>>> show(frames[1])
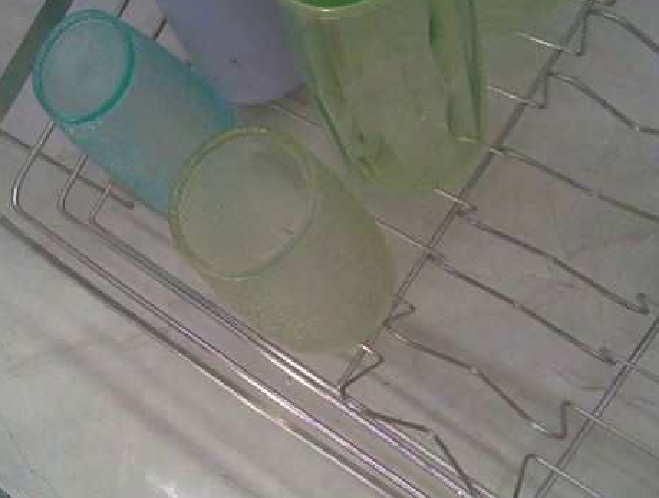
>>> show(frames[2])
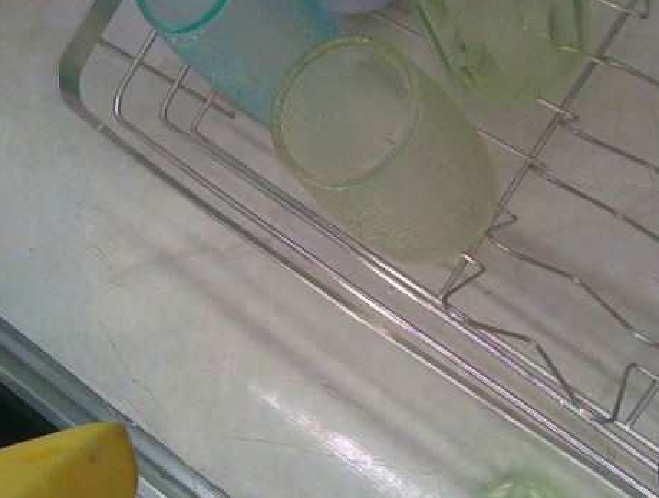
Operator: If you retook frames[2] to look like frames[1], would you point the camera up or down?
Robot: Up
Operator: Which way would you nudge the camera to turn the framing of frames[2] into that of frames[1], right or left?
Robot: Right
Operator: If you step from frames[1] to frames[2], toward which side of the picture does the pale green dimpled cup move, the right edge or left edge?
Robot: Right edge
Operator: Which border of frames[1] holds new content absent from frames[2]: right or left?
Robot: Right
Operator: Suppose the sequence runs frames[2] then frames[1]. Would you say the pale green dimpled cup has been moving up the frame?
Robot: No
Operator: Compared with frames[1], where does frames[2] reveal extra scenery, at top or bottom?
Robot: Bottom
